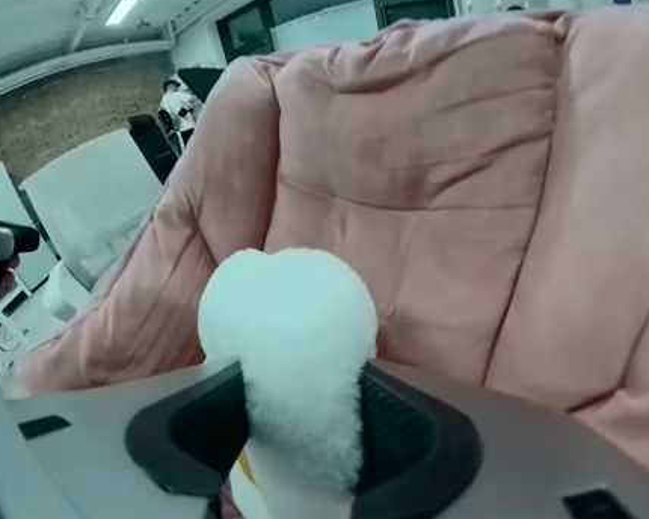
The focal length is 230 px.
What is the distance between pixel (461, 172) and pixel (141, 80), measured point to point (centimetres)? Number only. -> 491.3
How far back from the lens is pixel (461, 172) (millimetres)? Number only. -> 194
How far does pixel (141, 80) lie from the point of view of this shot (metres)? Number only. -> 2.497
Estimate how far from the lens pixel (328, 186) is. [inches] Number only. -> 11.5
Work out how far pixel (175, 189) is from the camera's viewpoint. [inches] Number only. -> 12.0
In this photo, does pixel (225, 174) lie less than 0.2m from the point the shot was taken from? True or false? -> false
